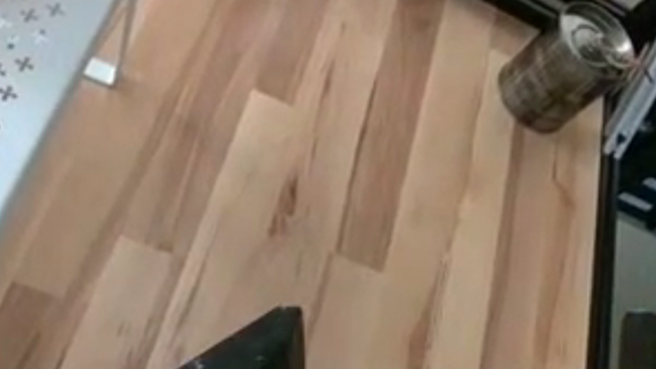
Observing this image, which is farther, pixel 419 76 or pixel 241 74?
pixel 419 76

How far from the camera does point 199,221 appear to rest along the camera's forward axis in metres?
0.49

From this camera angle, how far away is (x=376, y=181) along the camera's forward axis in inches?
21.80

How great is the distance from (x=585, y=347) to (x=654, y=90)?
258 millimetres

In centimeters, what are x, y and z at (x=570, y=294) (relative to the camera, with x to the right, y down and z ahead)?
(20.0, 9.1, 57.4)

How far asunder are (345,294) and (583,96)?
0.897 feet

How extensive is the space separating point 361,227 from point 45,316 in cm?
21.8

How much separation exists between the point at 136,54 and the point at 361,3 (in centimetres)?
20.1

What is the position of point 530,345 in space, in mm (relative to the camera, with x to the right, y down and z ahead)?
(157, 125, 538)

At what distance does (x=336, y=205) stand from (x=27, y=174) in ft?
0.85

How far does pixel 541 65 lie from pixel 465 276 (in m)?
0.20

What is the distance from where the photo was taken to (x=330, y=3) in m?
0.61

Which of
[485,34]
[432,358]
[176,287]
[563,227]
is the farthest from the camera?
[485,34]

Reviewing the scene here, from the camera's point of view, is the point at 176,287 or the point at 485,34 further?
the point at 485,34

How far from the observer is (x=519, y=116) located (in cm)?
63.5

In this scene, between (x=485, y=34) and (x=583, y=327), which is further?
(x=485, y=34)

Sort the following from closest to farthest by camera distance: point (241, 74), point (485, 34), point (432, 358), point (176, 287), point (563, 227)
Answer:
point (176, 287), point (432, 358), point (241, 74), point (563, 227), point (485, 34)

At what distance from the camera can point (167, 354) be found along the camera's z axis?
44.4 cm

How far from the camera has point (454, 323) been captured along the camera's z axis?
524mm

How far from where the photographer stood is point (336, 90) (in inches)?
22.75

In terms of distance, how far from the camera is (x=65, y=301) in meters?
0.44

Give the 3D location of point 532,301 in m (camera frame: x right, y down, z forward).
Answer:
(0.163, 0.093, 0.557)

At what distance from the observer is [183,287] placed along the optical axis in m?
0.47
